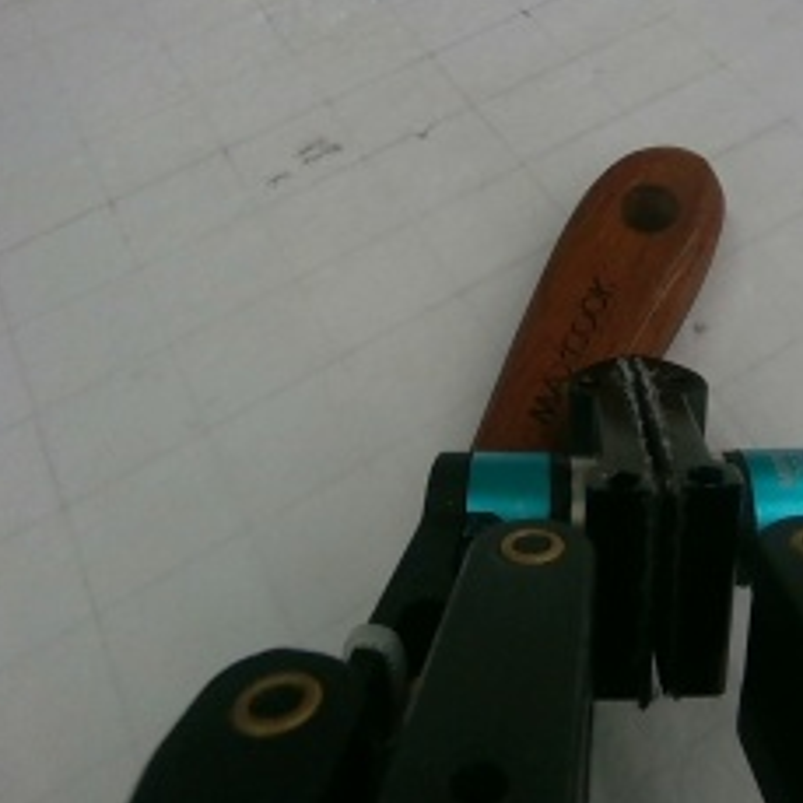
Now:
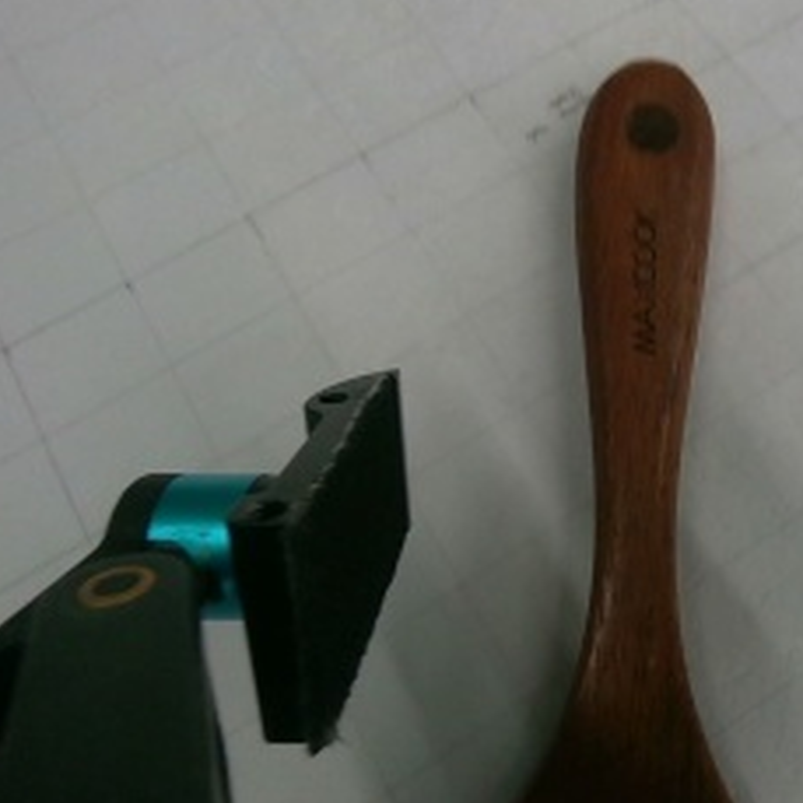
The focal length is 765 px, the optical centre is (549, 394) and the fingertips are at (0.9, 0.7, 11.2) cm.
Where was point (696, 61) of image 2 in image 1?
[441, 111]
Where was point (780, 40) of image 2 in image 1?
[527, 90]
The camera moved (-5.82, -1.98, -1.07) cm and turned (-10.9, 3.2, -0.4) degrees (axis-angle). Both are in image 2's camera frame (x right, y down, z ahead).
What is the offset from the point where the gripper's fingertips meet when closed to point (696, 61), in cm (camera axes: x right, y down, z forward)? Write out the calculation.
In image 1: (441, 111)
Lens distortion: small
Corrected for the turn = (441, 111) rotated by (10.9, -3.2, 0.4) degrees = (387, -74)
Parallax in x = 387 - 696 = -309 px
Pixels from centre = 387 - 549 = -162 px
Depth = (focal length · move right - pixels from centre · move ahead) / parallax = (765 · (-5.82) - (-162) · (-1.07)) / (-309) = (-4452.3 - 173.34) / (-309) = -4625.64 / (-309) = 15.0 cm
Right of the camera = (x - centre x) · depth / focal length = (696 - 549) · 15.0 / 765 = 2.9 cm
Down from the camera = (y - centre y) · depth / focal length = (61 - 394) · 15.0 / 765 = -6.5 cm
Offset = (right, down, depth) - fingertips = (2.9, -6.5, 15.0) - (0.9, 0.7, 11.2) = (2.0, -7.2, 3.8) cm
Between the fingers? no
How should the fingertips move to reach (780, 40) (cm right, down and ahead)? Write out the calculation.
In image 1: (527, 90)
Lens distortion: small
Corrected for the turn = (527, 90) rotated by (10.9, -3.2, 0.4) degrees = (482, -96)
Parallax in x = 482 - 780 = -298 px
Pixels from centre = 482 - 549 = -67 px
Depth = (focal length · move right - pixels from centre · move ahead) / parallax = (765 · (-5.82) - (-67) · (-1.07)) / (-298) = (-4452.3 - 71.69) / (-298) = -4523.99 / (-298) = 15.2 cm
Right of the camera = (x - centre x) · depth / focal length = (780 - 549) · 15.2 / 765 = 4.6 cm
Down from the camera = (y - centre y) · depth / focal length = (40 - 394) · 15.2 / 765 = -7.0 cm
Offset = (right, down, depth) - fingertips = (4.6, -7.0, 15.2) - (0.9, 0.7, 11.2) = (3.7, -7.7, 4.0) cm
Between the fingers? no
